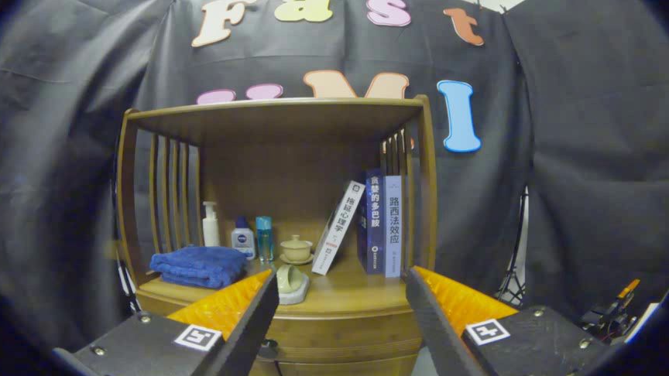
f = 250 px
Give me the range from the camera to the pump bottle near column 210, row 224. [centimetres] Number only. 62.8
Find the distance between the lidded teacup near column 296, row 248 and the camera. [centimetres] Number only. 60.2
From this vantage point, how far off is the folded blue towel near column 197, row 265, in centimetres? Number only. 42.1
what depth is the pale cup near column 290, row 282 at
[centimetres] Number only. 42.5
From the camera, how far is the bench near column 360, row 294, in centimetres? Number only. 43.8
